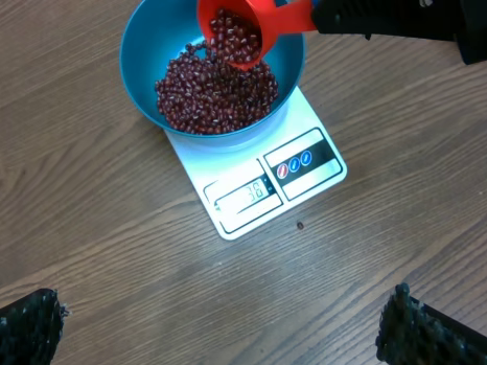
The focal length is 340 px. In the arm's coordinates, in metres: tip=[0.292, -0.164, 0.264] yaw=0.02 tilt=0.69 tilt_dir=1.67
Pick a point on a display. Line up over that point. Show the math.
Display: pixel (247, 191)
Going straight down, the gripper lands at: (242, 280)
Error right in the picture ≈ 0.006 m
Error up in the picture ≈ 0.092 m
Picture right, in the arm's axes = (cos(yaw), sin(yaw)) = (cos(0.02), sin(0.02)) = (1.000, 0.020)
Picture up, in the arm's axes = (-sin(yaw), cos(yaw)) = (-0.020, 1.000)
Move = error right × picture right + error up × picture up = 0.006 × (1.000, 0.020) + 0.092 × (-0.020, 1.000) = (0.004, 0.092) m
Target = tip + move = (0.292, -0.164) + (0.004, 0.092) = (0.296, -0.072) m
Length of the move = √(0.004² + 0.092²) = 0.092 m
Lined up before the move (within 0.02 m)? 0.092 ≥ 0.02, so no
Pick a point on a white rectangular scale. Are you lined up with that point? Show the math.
White rectangular scale: pixel (309, 157)
Going straight down, the gripper lands at: (242, 280)
Error right in the picture ≈ 0.073 m
Error up in the picture ≈ 0.129 m
Picture right, in the arm's axes = (cos(yaw), sin(yaw)) = (cos(0.02), sin(0.02)) = (1.000, 0.020)
Picture up, in the arm's axes = (-sin(yaw), cos(yaw)) = (-0.020, 1.000)
Move = error right × picture right + error up × picture up = 0.073 × (1.000, 0.020) + 0.129 × (-0.020, 1.000) = (0.070, 0.130) m
Target = tip + move = (0.292, -0.164) + (0.070, 0.130) = (0.362, -0.034) m
Length of the move = √(0.070² + 0.130²) = 0.148 m
Lined up (within 0.02 m)? 0.148 ≥ 0.02, so no
